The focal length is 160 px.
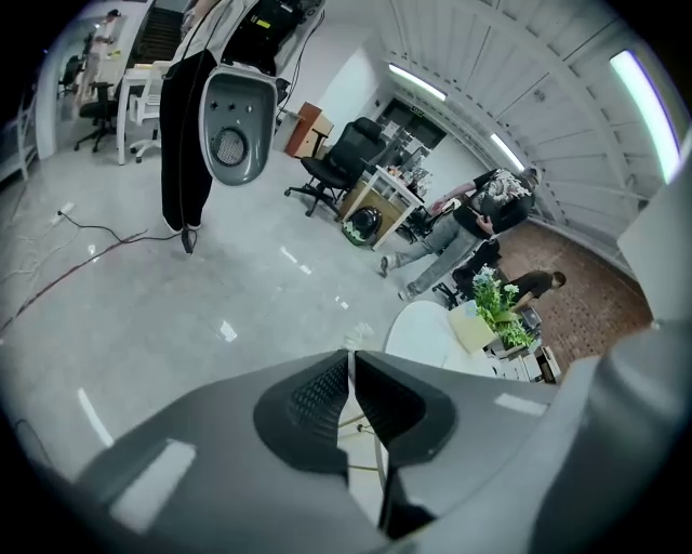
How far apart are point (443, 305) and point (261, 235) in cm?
237.2

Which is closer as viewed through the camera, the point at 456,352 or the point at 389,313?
the point at 456,352

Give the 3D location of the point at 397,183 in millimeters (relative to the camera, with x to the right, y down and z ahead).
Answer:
(468, -871, 1412)

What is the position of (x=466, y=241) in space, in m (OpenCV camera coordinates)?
(0.965, -0.267, 1.156)

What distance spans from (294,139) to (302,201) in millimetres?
1743

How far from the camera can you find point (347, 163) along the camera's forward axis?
154.8 centimetres

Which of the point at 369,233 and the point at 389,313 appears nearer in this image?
the point at 389,313

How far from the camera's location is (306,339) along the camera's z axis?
80.0 centimetres

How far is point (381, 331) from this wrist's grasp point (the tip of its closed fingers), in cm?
111.4

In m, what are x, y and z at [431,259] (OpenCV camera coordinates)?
(1.842, -0.339, 3.368)

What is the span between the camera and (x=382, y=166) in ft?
5.333

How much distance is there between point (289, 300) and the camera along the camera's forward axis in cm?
88.5

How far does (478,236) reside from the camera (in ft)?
3.584

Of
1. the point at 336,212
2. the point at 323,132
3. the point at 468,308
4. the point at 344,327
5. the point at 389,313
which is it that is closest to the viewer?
the point at 468,308

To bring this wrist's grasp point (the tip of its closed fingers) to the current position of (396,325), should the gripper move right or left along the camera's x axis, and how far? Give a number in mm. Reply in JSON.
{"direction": "right", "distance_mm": 67}

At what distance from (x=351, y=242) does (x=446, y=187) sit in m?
3.494

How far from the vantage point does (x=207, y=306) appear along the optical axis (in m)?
0.606

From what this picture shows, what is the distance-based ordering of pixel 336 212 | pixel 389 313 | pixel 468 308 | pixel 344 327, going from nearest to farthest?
pixel 468 308
pixel 344 327
pixel 389 313
pixel 336 212

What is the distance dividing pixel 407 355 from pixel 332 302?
0.872m

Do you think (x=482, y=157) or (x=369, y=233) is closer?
(x=369, y=233)

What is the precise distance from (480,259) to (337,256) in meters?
1.961

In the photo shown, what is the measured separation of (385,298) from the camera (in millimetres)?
1429

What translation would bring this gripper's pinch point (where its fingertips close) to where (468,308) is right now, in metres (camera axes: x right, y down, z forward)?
(0.276, 0.028, 0.222)

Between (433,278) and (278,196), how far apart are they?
1699 millimetres

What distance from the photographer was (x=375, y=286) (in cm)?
145.7

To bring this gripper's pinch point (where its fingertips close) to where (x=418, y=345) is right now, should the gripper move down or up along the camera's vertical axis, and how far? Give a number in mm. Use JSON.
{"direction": "down", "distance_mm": 60}

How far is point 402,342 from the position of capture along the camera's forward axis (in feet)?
0.733
